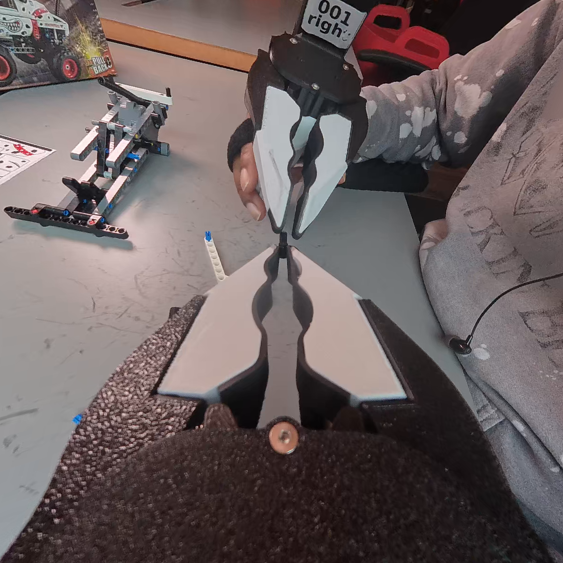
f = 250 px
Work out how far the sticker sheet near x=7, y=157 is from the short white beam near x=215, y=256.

0.267 meters.

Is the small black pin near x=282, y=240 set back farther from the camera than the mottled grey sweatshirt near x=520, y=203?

Nope.

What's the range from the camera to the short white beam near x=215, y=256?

0.234 meters.

